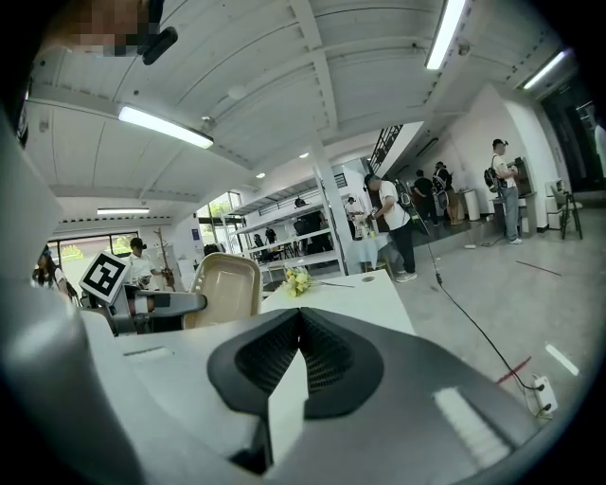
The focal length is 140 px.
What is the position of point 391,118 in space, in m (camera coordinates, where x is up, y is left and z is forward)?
(2.128, -1.575, 1.844)

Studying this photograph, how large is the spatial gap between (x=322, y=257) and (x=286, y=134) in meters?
2.180

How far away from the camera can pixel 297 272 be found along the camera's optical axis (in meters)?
0.688

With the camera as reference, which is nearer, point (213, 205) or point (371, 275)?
point (371, 275)

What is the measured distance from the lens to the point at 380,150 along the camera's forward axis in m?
4.696

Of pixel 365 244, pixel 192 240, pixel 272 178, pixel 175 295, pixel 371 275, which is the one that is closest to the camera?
pixel 175 295

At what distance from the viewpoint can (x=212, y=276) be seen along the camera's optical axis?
0.748 ft

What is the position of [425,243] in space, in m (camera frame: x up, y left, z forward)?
(-0.092, -2.382, 2.275)

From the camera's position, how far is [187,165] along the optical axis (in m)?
2.001

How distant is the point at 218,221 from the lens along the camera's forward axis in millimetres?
5848

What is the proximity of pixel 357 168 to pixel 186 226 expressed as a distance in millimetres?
8484

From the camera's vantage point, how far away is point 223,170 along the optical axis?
2602 millimetres

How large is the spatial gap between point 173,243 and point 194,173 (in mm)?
2861

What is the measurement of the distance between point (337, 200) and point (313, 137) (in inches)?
48.72

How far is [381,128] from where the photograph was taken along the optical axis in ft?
6.726

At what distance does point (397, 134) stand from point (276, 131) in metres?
3.738

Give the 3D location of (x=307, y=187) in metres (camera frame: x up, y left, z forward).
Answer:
(0.891, -0.083, 2.368)

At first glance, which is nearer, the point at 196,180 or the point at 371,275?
the point at 371,275

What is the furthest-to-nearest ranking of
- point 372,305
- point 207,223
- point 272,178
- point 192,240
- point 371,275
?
point 272,178 → point 207,223 → point 192,240 → point 371,275 → point 372,305

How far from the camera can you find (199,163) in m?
2.092

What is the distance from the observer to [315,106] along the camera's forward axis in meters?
1.661

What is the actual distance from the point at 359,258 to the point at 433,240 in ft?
5.695

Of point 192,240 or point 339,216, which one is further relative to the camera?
point 192,240
